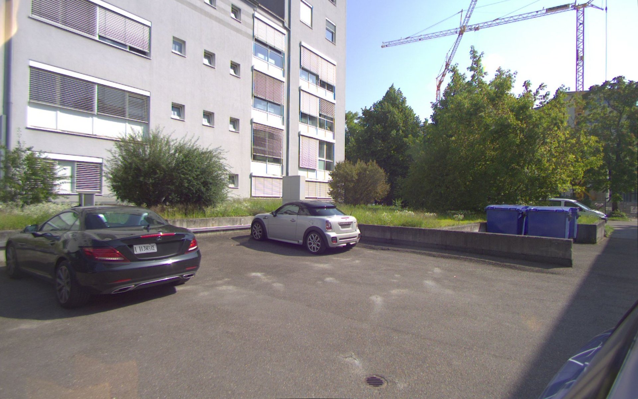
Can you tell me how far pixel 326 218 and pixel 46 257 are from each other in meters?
5.80

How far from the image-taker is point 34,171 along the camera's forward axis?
993cm

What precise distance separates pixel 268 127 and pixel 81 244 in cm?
1945

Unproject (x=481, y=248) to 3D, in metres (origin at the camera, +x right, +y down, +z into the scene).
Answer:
(4.28, 1.30, 8.48)

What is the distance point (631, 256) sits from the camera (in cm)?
928

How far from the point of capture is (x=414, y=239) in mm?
9590

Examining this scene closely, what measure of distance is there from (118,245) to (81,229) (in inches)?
32.9

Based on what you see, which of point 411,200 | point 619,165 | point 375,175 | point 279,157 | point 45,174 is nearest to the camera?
point 45,174

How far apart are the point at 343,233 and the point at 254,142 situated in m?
16.4

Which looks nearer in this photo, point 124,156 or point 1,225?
point 1,225

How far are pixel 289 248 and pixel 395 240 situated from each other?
10.5 ft

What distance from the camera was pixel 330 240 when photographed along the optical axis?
28.4ft

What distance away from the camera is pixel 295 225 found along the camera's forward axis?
9379mm

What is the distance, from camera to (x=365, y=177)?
2112 centimetres

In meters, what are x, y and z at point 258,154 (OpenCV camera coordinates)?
(-3.49, -2.44, 20.29)

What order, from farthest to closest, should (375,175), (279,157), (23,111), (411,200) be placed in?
(279,157) → (375,175) → (411,200) → (23,111)

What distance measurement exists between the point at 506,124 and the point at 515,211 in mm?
5025

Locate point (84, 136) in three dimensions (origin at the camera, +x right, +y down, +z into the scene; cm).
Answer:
(-894, -222, 1282)

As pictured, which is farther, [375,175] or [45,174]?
[375,175]

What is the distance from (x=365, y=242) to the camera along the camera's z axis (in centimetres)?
1016

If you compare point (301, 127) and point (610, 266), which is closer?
point (610, 266)

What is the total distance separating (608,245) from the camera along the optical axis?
445 inches

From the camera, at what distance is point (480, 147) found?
1867 centimetres
